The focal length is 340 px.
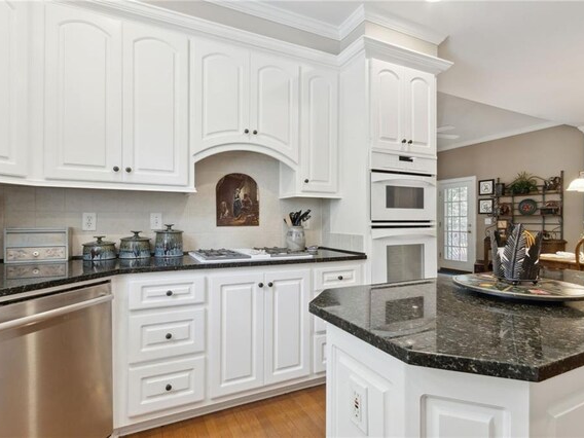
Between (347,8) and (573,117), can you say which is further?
(573,117)

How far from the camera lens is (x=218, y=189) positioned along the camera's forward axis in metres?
2.56

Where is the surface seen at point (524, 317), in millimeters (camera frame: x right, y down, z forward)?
(631, 266, 894)

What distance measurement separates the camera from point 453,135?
6.00 metres

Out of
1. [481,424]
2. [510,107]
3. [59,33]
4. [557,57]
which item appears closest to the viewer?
[481,424]

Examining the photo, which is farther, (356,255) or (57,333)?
(356,255)

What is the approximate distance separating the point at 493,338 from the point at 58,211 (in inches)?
92.6

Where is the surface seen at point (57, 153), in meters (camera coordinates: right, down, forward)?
(-1.28, -0.36, 1.86)

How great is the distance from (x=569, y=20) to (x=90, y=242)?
3.74 meters

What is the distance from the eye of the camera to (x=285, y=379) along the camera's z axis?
216cm

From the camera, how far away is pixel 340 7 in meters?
2.43

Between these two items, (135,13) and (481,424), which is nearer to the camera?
(481,424)

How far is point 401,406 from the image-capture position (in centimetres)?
75

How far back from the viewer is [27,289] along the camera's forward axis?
137 centimetres

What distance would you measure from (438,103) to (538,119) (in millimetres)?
2103

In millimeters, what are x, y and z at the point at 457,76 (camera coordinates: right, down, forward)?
(1678, -1446, 3368)

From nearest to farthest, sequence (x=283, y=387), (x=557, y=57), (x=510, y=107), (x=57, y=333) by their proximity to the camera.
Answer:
1. (x=57, y=333)
2. (x=283, y=387)
3. (x=557, y=57)
4. (x=510, y=107)

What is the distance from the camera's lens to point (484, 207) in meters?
6.08

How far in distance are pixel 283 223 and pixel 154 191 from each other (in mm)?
1011

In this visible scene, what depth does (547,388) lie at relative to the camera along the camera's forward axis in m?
0.67

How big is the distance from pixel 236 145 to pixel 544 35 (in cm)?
262

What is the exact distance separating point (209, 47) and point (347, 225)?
157 cm

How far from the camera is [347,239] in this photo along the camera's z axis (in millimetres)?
2587
